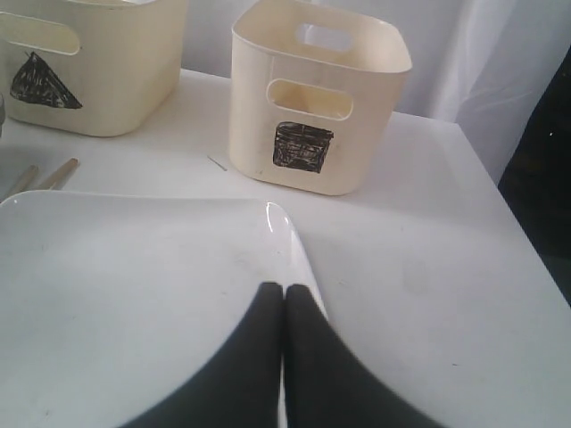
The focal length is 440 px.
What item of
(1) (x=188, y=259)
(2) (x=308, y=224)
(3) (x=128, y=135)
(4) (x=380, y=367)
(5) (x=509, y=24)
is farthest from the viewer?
(5) (x=509, y=24)

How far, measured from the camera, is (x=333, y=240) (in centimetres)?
40.8

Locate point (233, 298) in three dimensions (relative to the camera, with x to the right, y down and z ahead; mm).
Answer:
(-38, 78, 331)

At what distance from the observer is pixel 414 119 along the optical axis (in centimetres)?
69.1

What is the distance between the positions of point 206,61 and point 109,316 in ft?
1.79

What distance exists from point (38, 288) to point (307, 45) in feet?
1.42

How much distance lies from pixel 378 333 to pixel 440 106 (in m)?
0.54

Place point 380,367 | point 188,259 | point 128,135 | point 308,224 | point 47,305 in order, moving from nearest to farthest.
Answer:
point 380,367 → point 47,305 → point 188,259 → point 308,224 → point 128,135

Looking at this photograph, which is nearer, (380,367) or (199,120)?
(380,367)

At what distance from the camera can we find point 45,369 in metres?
0.27

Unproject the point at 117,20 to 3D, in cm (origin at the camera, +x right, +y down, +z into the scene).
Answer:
(-15.0, -15.7, 39.9)

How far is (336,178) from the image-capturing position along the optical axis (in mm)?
450

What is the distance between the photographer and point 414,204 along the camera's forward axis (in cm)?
48.2

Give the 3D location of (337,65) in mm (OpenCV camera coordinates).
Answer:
(44, -107, 365)

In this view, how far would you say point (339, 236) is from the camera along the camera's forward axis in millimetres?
413

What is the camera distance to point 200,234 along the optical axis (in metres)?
0.38

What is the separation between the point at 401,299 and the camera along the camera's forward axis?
0.36 metres

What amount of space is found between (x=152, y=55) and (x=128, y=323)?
31.0 cm

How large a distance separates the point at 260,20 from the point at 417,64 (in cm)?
33.5

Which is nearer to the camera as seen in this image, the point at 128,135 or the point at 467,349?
the point at 467,349

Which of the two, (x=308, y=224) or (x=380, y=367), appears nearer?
(x=380, y=367)

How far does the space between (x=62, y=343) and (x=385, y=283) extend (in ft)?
0.80

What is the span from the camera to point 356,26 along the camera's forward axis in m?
0.56
